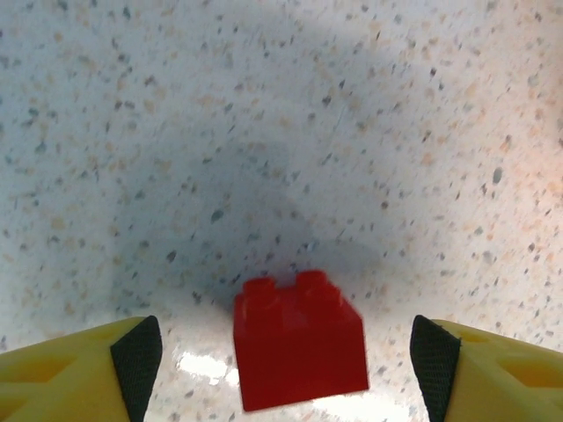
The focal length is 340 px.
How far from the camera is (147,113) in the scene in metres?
0.10

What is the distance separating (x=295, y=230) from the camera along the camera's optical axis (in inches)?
4.30

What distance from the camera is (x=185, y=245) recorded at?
0.11 metres

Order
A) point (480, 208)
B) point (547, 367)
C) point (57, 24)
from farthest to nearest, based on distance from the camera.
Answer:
point (480, 208) > point (57, 24) > point (547, 367)

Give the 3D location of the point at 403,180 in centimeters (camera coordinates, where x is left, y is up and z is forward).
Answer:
(-4.0, 1.0, 11.2)

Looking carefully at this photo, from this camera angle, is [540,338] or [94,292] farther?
[540,338]

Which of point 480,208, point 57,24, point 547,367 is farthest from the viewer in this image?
point 480,208

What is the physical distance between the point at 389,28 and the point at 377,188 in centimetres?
5.0

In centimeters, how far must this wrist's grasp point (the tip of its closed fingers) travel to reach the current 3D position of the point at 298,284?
1.6

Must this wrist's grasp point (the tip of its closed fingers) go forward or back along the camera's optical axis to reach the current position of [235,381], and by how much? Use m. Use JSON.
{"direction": "forward", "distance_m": 0.018}

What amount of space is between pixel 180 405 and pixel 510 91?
0.494 feet

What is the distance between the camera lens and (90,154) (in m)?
0.10

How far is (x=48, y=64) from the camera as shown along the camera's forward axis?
0.316 feet

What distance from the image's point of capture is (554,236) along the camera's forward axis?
0.12 meters

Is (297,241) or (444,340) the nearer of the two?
(444,340)

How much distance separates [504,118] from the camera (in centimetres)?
11.4

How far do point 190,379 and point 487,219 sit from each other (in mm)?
113

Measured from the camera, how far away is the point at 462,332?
79 mm

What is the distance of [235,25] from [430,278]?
0.10 metres

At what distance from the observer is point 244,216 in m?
0.11

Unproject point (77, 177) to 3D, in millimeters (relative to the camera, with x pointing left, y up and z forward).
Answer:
(60, 10, 100)

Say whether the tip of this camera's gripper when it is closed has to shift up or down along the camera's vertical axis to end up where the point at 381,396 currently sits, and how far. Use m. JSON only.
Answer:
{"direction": "down", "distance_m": 0.030}

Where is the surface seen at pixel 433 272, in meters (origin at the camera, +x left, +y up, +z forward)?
(-0.052, -0.021, 0.116)

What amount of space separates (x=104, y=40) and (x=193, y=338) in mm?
93

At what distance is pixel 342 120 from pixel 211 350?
8.4cm

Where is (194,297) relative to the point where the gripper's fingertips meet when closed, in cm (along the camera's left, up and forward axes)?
(2.8, 0.7, 1.4)
